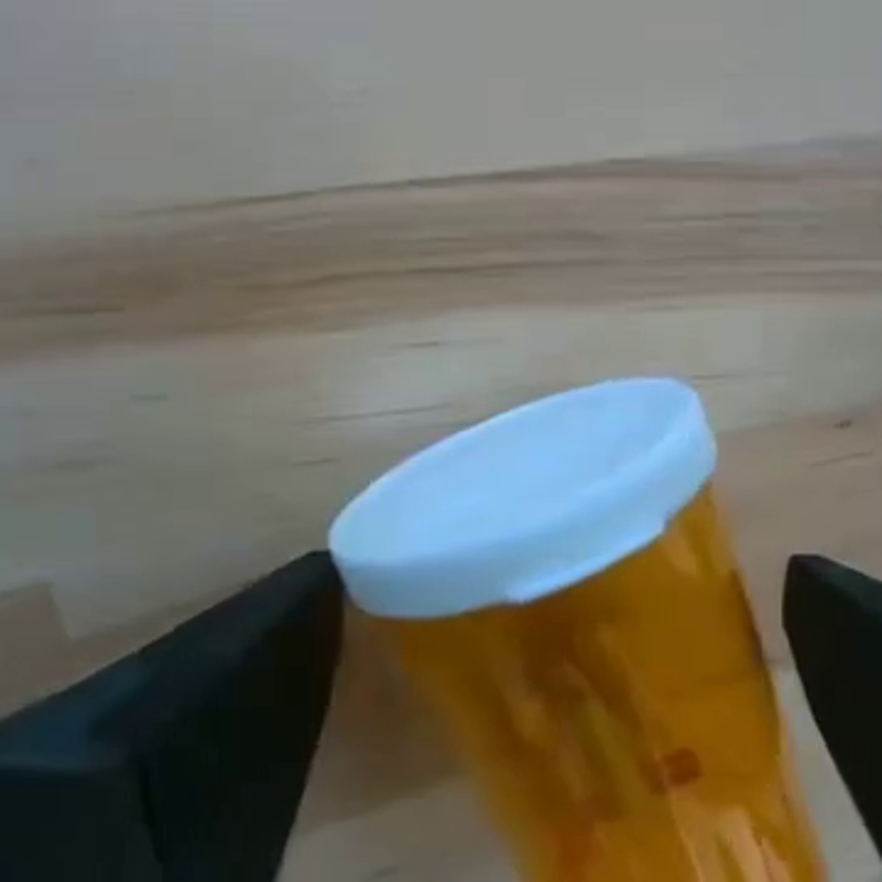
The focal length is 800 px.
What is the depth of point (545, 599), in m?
0.083
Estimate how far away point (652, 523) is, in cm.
8.6
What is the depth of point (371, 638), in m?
0.111
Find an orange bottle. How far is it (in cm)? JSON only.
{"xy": [574, 601], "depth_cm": 8.4}
